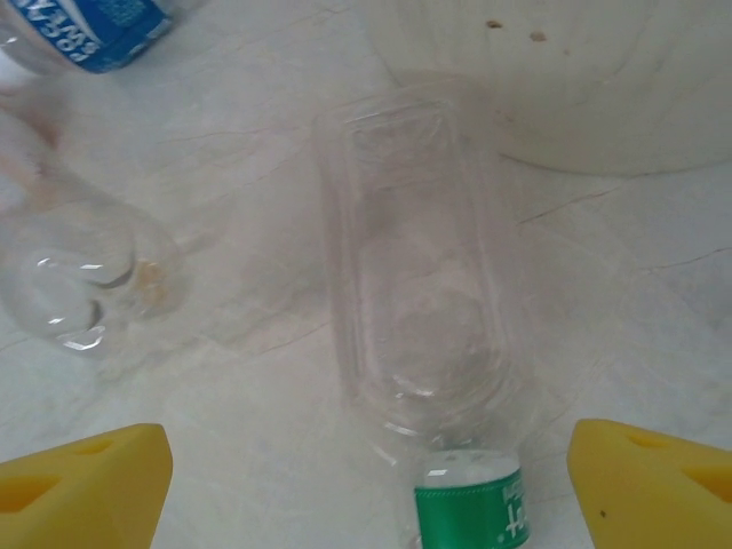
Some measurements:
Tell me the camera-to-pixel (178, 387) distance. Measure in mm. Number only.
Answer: 197
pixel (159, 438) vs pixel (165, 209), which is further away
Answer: pixel (165, 209)
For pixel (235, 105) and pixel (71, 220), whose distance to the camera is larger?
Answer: pixel (235, 105)
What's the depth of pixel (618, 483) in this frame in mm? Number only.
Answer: 77
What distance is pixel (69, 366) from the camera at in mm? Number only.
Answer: 212
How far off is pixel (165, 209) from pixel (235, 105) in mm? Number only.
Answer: 60
